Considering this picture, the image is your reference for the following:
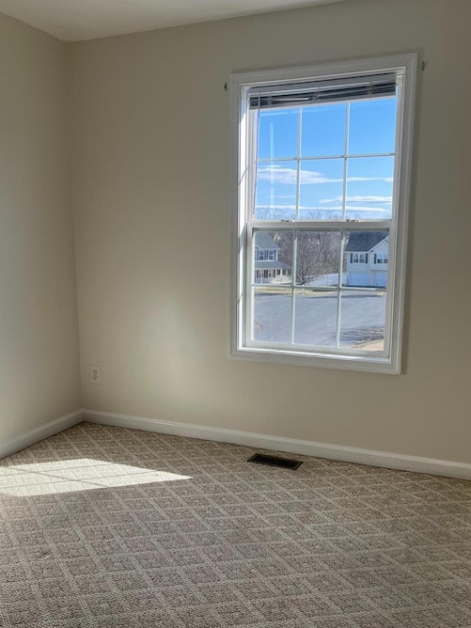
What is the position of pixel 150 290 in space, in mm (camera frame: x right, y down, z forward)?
(-578, -157, 3832)

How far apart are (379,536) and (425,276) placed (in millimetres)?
1409

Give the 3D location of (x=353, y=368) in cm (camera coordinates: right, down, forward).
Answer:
(70, 32, 335)

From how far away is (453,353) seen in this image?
10.3ft

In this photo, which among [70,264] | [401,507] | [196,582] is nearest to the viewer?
[196,582]

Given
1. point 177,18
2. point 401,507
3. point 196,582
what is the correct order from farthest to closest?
1. point 177,18
2. point 401,507
3. point 196,582

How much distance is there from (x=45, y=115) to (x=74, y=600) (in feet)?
9.60

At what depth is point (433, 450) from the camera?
3245 mm

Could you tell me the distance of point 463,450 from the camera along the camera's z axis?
10.4 ft

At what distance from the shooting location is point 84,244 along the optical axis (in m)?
4.00

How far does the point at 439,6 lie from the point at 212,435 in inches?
111

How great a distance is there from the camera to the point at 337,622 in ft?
6.63

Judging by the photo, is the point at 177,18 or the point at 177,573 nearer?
the point at 177,573

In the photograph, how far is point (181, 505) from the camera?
9.51 feet

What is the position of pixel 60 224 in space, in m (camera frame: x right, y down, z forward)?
(-1.21, -0.62, 3.88)

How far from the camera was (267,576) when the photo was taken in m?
2.29

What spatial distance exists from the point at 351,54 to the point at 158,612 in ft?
9.62

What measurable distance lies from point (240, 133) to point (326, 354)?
1.45 metres

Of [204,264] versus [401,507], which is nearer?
[401,507]

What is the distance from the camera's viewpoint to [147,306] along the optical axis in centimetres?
386

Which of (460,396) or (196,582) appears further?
(460,396)

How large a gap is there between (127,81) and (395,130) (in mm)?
1754

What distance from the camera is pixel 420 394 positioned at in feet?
10.6
